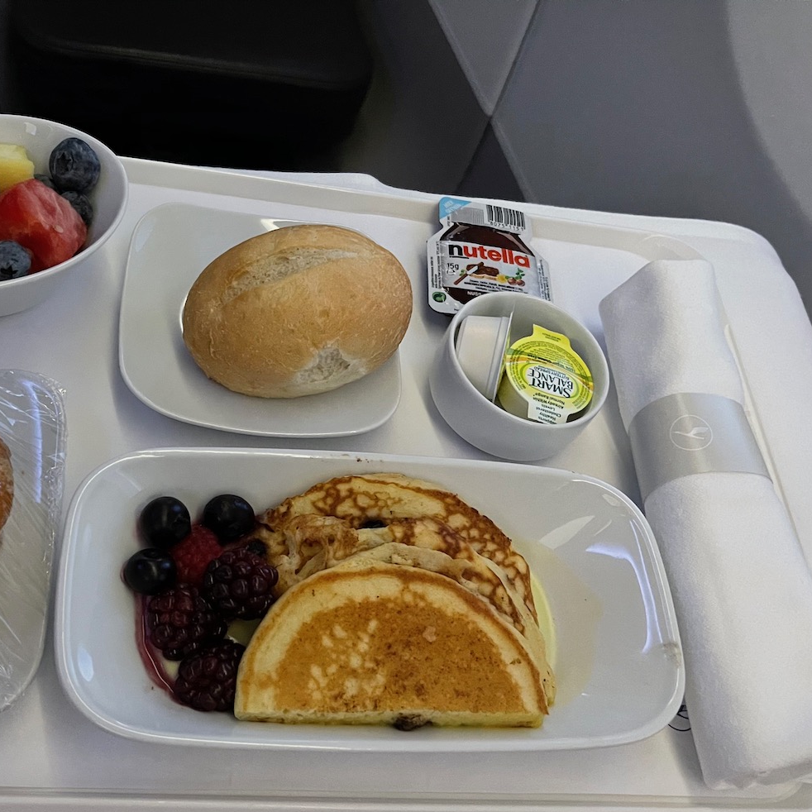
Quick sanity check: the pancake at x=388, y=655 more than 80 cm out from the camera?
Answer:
no
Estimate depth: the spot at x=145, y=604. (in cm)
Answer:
34.5
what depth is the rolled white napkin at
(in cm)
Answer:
36.9
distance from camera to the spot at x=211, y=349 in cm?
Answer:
38.0
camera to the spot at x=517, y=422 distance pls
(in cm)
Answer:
38.7
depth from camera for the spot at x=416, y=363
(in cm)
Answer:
43.3
